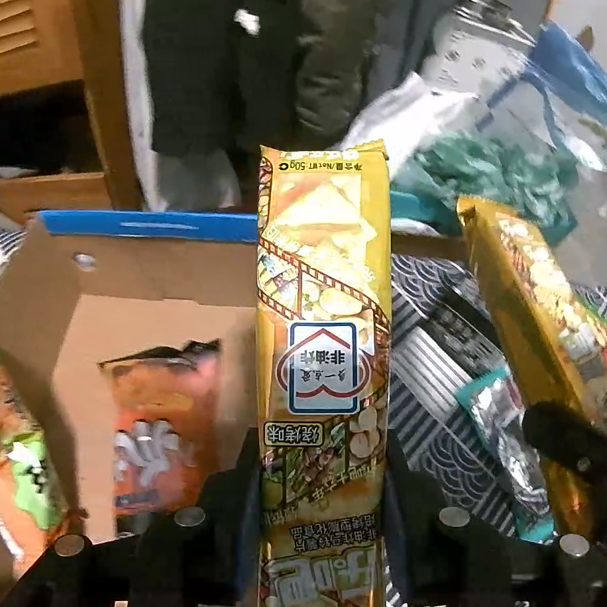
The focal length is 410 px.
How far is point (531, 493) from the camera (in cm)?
28.9
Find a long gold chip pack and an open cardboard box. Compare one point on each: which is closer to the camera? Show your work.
Long gold chip pack: pixel (325, 313), depth: about 10.4 cm
Open cardboard box: pixel (83, 313), depth: about 34.7 cm
Comparison: 10.4 < 34.7
Closer: long gold chip pack
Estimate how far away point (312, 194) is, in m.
0.112
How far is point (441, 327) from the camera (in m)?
0.356
